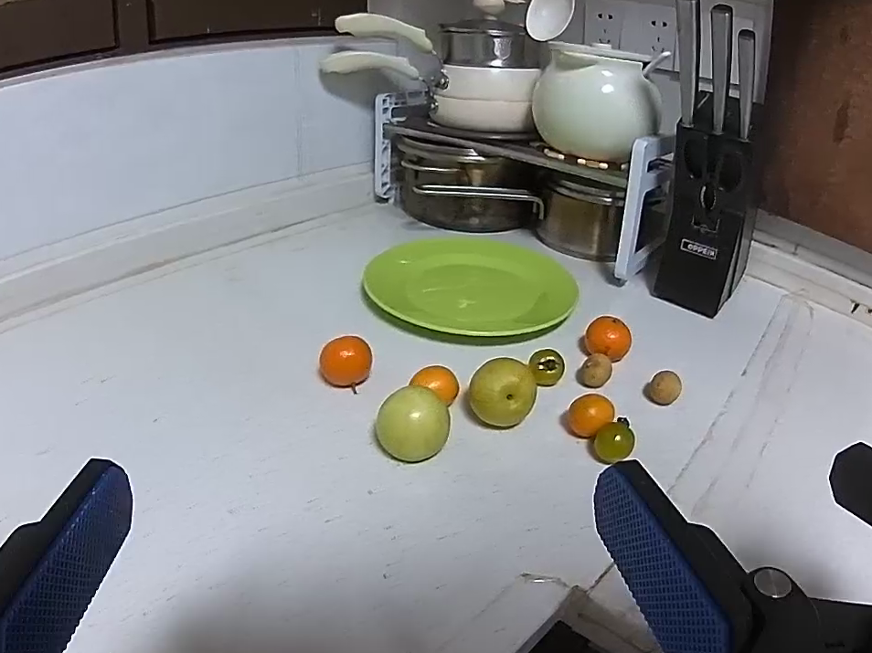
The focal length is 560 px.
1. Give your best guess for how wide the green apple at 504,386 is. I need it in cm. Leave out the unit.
4.7
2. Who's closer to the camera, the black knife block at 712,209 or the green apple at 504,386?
green apple
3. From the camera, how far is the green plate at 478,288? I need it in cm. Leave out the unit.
58.5
